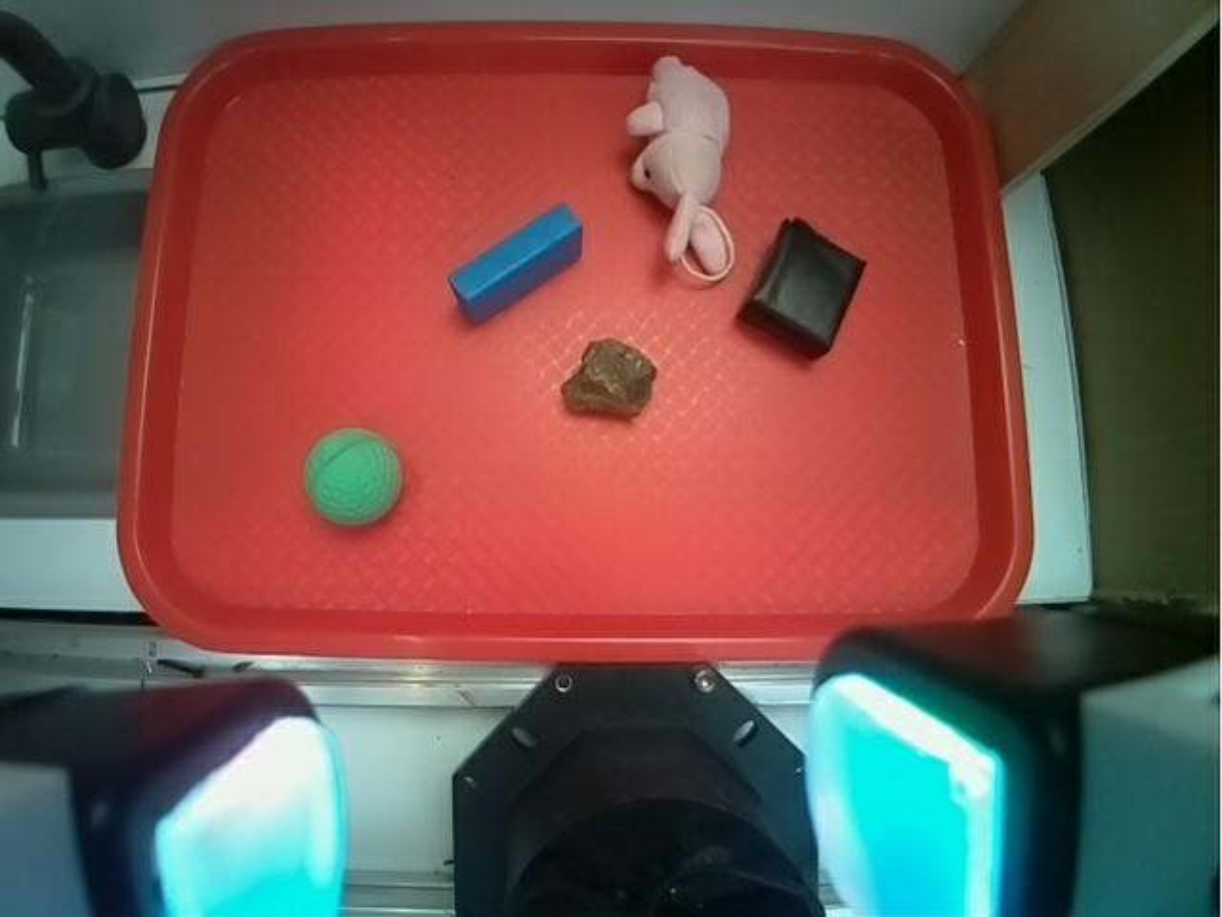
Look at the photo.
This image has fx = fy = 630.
Query: Not the pixel distance, the real one: how far is the wide red plastic tray seen at [573, 566] from the blue rectangular block seen at [514, 264]? (Unit: centimeters)
Result: 13.2 cm
Query: Not the pixel distance, the real one: how far is the jagged brown-grey rock seen at [608, 377] from the black rounded rectangular block seen at [804, 287]? (Unit: centimeters)
Result: 9.6 cm
Query: Not the pixel distance, the real one: how far is the pink plush rabbit seen at [674, 163] from the green dimpled ball seen at [354, 476]? (Unit: centimeters)
Result: 18.8 cm
Query: What's the blue rectangular block seen at [514, 264]'s width? (Unit: centimeters)
Result: 2.6 cm
Query: Judging by the image, how wide do you think the jagged brown-grey rock seen at [608, 377] is? (Unit: centimeters)
Result: 3.3 cm
Query: Width of the green dimpled ball seen at [354, 476] greater than 2 cm?
Result: yes
Query: Need depth of the wide red plastic tray seen at [573, 566] from the camera. (Unit: centimeters)
Result: 28.0 cm
